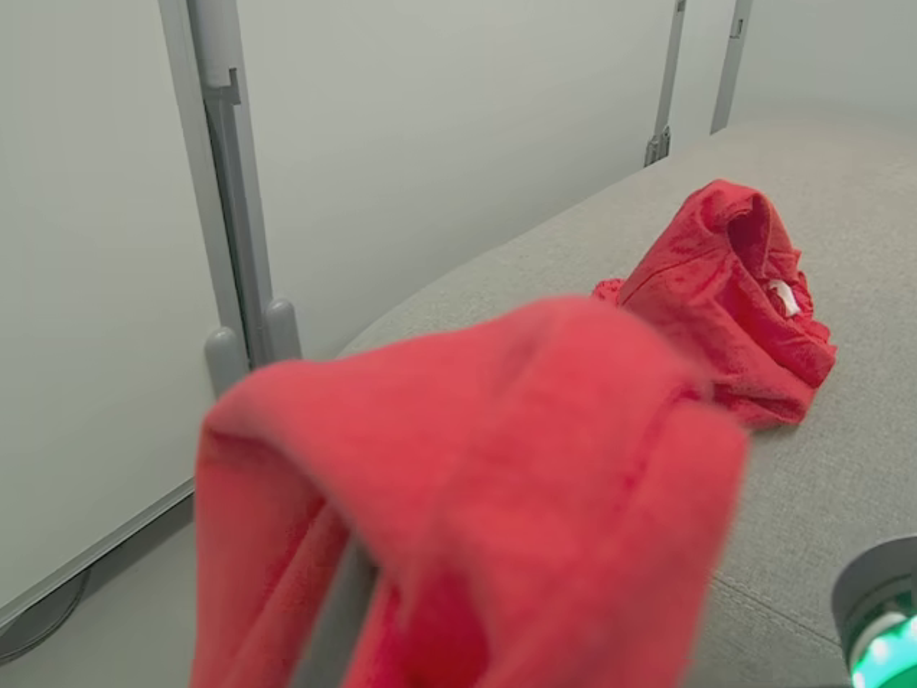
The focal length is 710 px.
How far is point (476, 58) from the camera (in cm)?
95.4
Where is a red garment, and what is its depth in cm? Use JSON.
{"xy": [698, 292], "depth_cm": 42.6}
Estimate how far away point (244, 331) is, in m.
0.798
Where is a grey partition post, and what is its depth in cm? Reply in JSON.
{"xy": [736, 35], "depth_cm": 137.5}
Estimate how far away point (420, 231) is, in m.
0.989
